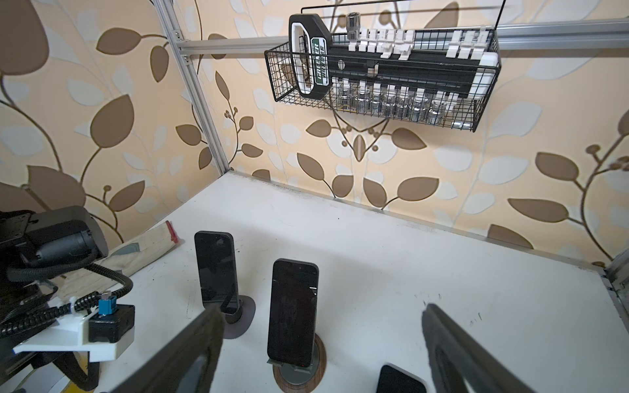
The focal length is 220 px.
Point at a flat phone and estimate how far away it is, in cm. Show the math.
Position in the image: (400, 379)
Edges: (378, 378), (420, 378)
Span in pixels = 420 - 378 = 42 px
True span ≈ 6.7 cm
Distance = focal length * true span / span in pixels = 220 * 6.7 / 42 = 35.1 cm
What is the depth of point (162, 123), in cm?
71.0
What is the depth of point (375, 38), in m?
0.326
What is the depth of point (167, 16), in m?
0.643
